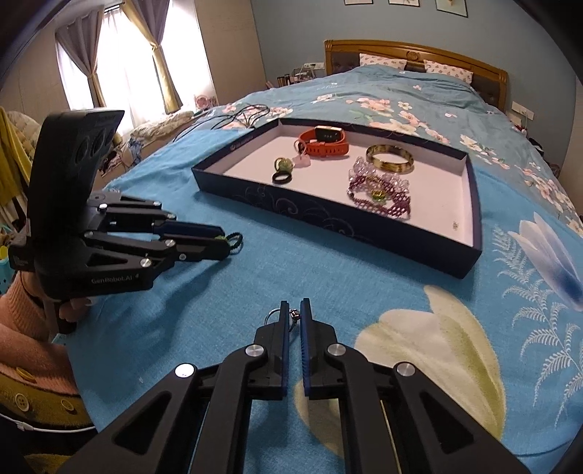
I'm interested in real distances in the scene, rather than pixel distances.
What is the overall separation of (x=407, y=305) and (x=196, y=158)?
0.351 meters

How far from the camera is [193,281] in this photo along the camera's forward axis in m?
0.165

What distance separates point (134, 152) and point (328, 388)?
226.1 cm

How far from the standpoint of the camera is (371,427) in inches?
1.68

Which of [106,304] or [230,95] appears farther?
[230,95]

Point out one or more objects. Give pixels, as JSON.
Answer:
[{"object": "thin silver ring", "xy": [272, 316]}]

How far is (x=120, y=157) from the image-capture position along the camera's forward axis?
1.426m

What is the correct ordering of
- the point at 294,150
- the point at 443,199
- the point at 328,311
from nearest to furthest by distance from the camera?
the point at 328,311 → the point at 443,199 → the point at 294,150

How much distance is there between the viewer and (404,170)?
0.734ft

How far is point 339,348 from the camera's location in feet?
0.261

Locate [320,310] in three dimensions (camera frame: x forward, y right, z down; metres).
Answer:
(0.137, 0.017, 0.037)

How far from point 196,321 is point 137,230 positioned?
96 millimetres

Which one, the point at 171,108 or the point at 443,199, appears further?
the point at 171,108

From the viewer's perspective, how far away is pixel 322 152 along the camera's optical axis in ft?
0.846

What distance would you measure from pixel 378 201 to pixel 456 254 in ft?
0.309

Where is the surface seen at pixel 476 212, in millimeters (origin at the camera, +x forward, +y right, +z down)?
(138, 154, -33)

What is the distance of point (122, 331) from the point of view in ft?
0.455

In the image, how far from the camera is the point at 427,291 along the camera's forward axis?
0.131m
